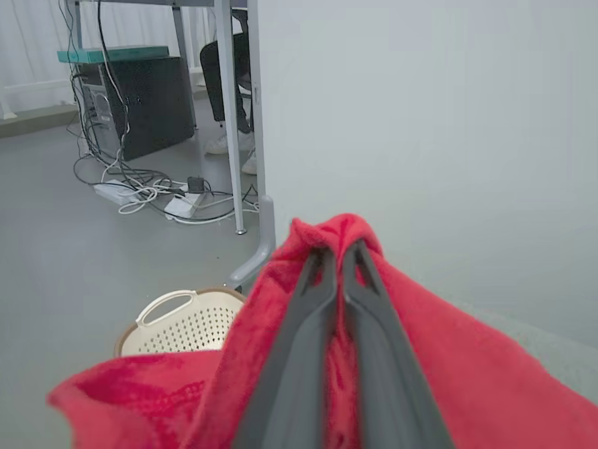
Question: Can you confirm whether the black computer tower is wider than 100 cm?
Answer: No.

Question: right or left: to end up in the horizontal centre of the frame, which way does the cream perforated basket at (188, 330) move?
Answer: Right.

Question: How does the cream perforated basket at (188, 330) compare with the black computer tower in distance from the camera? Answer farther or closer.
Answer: Closer.

